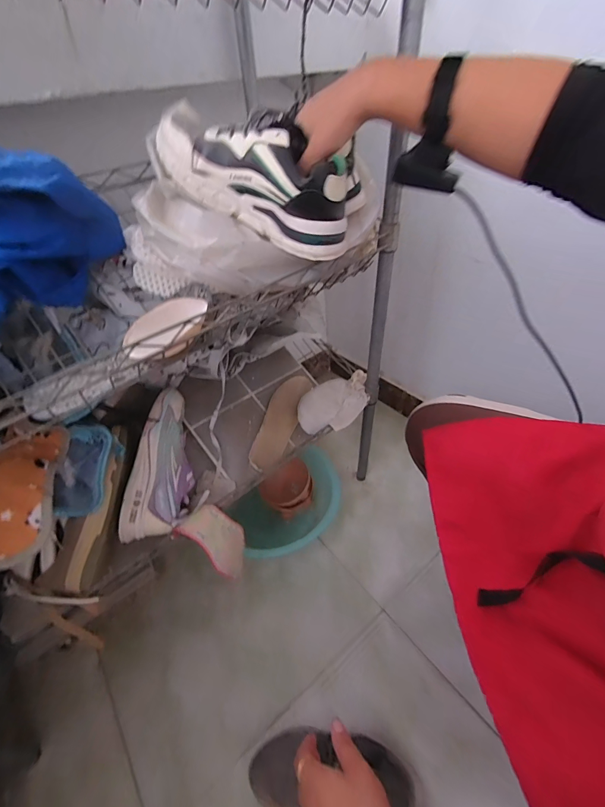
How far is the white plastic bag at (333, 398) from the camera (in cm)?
75.2
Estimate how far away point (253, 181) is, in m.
0.40
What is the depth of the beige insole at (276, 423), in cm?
74.2
